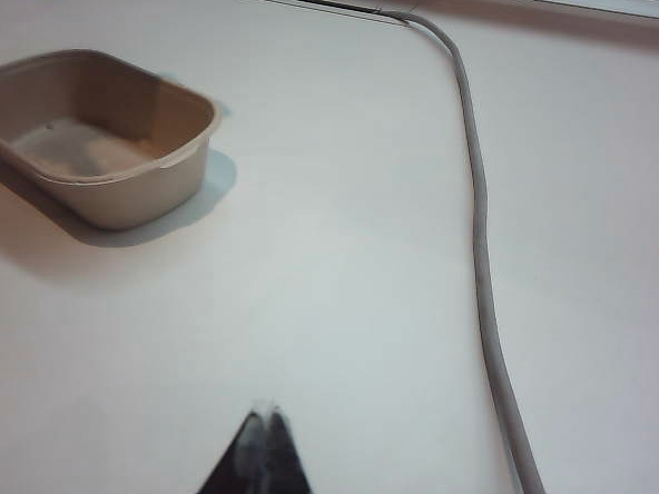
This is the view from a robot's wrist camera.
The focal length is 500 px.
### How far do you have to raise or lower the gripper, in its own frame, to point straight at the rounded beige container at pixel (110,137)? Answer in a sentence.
It's 60 mm down.

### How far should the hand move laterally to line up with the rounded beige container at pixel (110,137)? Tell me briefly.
Something like 145 mm left.

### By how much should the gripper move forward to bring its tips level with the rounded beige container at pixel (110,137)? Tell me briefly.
Around 292 mm forward.

